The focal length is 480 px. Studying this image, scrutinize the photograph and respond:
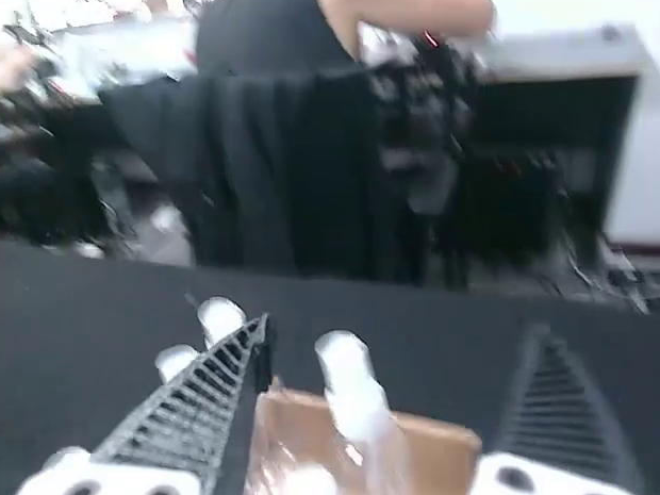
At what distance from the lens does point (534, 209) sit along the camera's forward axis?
142.2 cm

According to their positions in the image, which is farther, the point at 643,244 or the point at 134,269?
the point at 643,244

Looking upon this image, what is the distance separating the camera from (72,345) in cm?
44.0

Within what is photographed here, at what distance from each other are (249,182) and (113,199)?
115.3cm

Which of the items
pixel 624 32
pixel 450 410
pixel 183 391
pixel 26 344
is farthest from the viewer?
pixel 624 32

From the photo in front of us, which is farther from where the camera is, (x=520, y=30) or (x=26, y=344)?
(x=520, y=30)

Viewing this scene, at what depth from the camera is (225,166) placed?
0.631 meters

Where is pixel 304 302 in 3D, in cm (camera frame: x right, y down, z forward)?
(-2.3, 5.0, 44.0)

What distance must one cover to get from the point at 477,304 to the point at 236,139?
0.361 metres

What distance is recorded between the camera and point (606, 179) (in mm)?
1390

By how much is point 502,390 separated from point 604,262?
1.342 m

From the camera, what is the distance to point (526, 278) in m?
1.480

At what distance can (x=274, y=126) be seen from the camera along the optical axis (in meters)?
0.591

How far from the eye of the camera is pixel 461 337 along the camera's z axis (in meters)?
0.380

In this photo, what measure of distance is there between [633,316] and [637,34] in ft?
4.277

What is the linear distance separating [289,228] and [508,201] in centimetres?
93.6

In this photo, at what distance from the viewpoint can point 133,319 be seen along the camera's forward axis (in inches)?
18.02

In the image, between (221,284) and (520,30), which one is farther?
(520,30)

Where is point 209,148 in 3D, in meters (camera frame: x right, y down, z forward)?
(-0.156, -0.128, 0.620)

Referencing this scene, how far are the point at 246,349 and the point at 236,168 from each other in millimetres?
538

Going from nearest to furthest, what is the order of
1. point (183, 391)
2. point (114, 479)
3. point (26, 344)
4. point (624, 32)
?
point (114, 479) → point (183, 391) → point (26, 344) → point (624, 32)

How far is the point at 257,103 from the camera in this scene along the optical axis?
58.6 centimetres

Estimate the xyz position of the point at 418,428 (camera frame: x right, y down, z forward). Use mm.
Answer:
(45, 91, 245)
